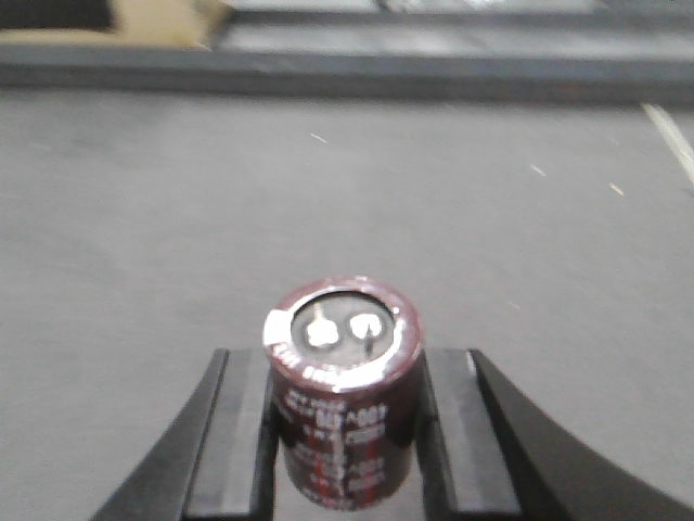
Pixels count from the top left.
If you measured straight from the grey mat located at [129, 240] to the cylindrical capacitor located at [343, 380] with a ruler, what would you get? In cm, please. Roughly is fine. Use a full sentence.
The Euclidean distance from the grey mat located at [129, 240] to the cylindrical capacitor located at [343, 380] measures 57 centimetres.
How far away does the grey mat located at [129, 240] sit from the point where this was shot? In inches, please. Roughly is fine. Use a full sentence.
The depth of the grey mat located at [129, 240] is 24 inches.
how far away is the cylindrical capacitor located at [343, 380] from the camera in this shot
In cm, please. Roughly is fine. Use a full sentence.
Along the camera's viewing axis, the cylindrical capacitor located at [343, 380] is 10 centimetres out.
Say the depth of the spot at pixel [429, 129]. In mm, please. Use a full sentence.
The spot at pixel [429, 129] has a depth from the camera of 786 millimetres.
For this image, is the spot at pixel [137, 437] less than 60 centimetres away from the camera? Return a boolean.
true
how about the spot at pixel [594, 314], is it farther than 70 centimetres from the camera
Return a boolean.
false
